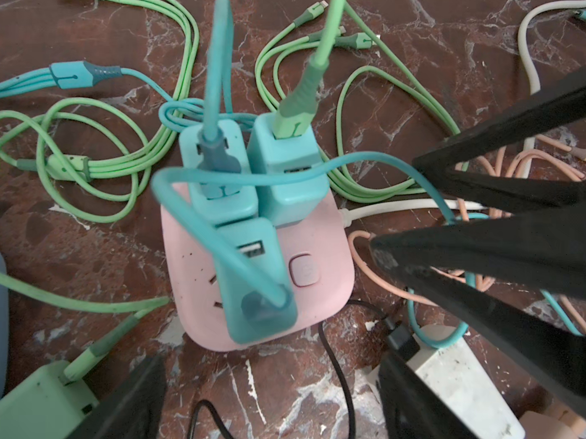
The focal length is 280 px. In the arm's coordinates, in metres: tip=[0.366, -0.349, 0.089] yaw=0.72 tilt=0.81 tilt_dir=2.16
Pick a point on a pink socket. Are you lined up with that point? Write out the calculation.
Pink socket: pixel (324, 254)
Spot straight below the gripper: (251, 348)
Offset right in the image ~ 0.038 m
Offset up in the image ~ 0.046 m
Image right, in the arm's axes = (cos(yaw), sin(yaw)) = (cos(0.72), sin(0.72)) = (0.752, 0.659)
Image up, in the arm's axes = (-sin(yaw), cos(yaw)) = (-0.659, 0.752)
Move = offset right * image right + offset up * image up = 0.038 * (0.752, 0.659) + 0.046 * (-0.659, 0.752) = (-0.002, 0.060) m
Goal = tip + move = (0.366, -0.349) + (-0.002, 0.060) = (0.364, -0.289) m
Length of the move = sqrt((-0.002)**2 + 0.060**2) = 0.060 m
Lined up (within 0.02 m)? 0.060 >= 0.02, so no
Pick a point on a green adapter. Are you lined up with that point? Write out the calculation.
Green adapter: pixel (31, 416)
Spot straight below the gripper: (251, 348)
Offset right in the image ~ -0.098 m
Offset up in the image ~ -0.022 m
Image right, in the arm's axes = (cos(yaw), sin(yaw)) = (cos(0.72), sin(0.72)) = (0.752, 0.659)
Image up, in the arm's axes = (-sin(yaw), cos(yaw)) = (-0.659, 0.752)
Move = offset right * image right + offset up * image up = -0.098 * (0.752, 0.659) + (-0.022) * (-0.659, 0.752) = (-0.059, -0.081) m
Goal = tip + move = (0.366, -0.349) + (-0.059, -0.081) = (0.307, -0.430) m
Length of the move = sqrt((-0.059)**2 + (-0.081)**2) = 0.100 m
Lined up (within 0.02 m)? 0.100 >= 0.02, so no
